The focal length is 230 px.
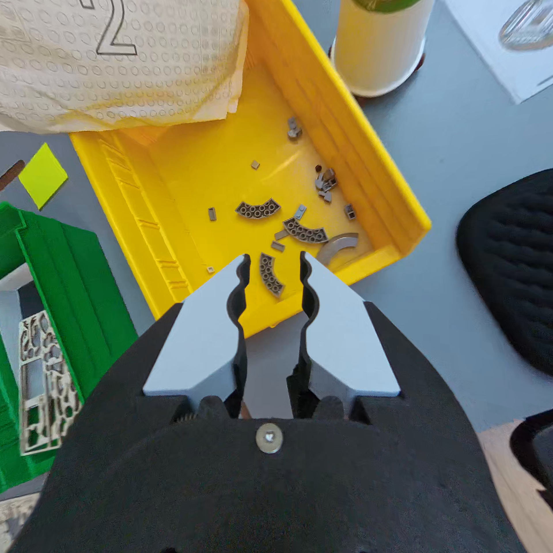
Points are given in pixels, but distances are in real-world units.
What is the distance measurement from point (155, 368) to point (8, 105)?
25.0 centimetres

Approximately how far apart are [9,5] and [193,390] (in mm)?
247

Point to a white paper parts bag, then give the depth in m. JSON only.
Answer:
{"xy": [113, 60], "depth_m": 0.177}

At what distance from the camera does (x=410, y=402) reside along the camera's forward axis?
0.198ft

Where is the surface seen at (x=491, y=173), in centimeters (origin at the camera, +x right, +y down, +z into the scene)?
(21.1, -10.1, 22.8)

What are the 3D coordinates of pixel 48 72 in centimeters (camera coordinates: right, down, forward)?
(-16.4, -14.7, 16.7)

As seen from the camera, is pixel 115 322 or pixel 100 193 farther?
pixel 115 322

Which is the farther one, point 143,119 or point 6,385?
point 6,385

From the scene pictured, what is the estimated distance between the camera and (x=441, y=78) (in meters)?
0.237

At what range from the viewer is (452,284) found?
9.31 inches

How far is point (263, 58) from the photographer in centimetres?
26.7

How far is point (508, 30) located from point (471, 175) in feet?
0.459

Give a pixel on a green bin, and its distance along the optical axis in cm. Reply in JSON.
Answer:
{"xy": [60, 299], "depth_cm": 24.9}

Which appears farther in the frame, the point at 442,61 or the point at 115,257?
the point at 115,257

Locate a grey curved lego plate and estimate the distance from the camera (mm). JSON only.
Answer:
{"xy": [270, 278], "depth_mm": 267}

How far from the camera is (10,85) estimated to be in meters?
0.166

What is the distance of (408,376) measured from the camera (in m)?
0.066

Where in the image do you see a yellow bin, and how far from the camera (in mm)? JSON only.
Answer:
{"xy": [335, 98], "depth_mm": 172}

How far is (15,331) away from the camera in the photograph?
0.351 m

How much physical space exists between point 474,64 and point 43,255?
491 mm

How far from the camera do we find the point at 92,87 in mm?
183
